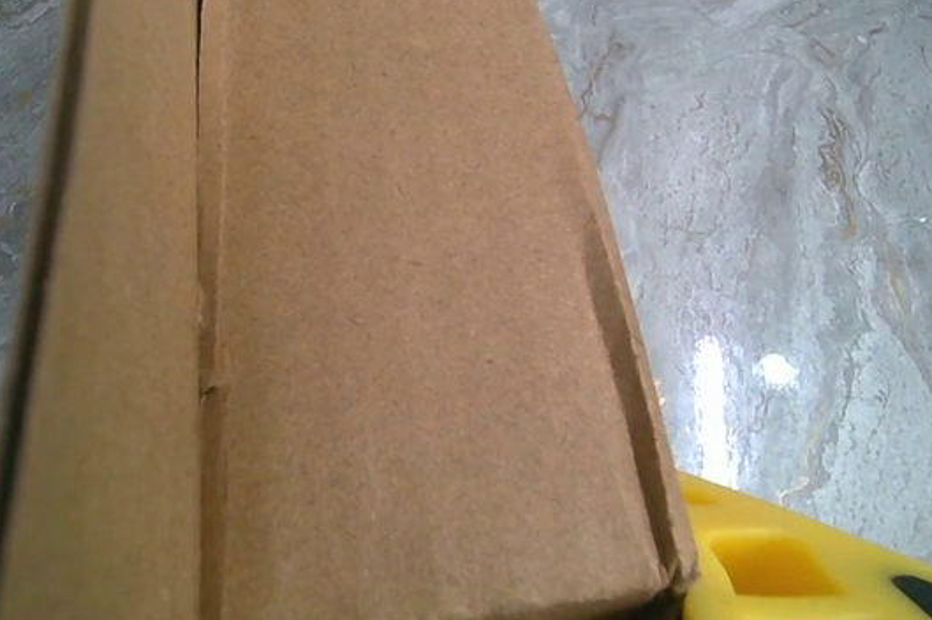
<question>How far must the arm move sideways so the gripper is aligned with the box seen at (x=332, y=413)? Report lengths in cm. Round it. Use signs: + is right.</question>
<answer>-1</answer>
<question>Compute the up-down displacement of the box seen at (x=332, y=413) from the gripper's pointing axis in the tool frame. Report lengths in cm. Round it. Positive means down.</question>
<answer>-3</answer>
<question>Compute the depth of the box seen at (x=332, y=413) in camera coordinates. Report lengths in cm. Round it.</question>
<answer>6</answer>
